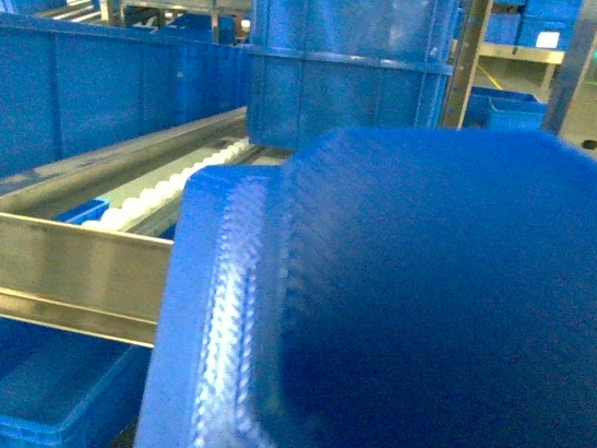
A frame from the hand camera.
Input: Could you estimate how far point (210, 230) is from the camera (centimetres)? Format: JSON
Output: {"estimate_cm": 7.7}
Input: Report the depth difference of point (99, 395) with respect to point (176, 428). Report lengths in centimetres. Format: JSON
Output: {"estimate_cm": 65.0}
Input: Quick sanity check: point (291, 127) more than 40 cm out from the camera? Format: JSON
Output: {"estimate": true}
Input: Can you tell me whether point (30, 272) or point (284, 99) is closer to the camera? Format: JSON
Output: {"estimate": "point (30, 272)"}
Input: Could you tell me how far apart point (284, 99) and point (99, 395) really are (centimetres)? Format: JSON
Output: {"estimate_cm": 57.7}
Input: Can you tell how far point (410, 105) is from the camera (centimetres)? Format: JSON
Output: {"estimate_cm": 73.1}
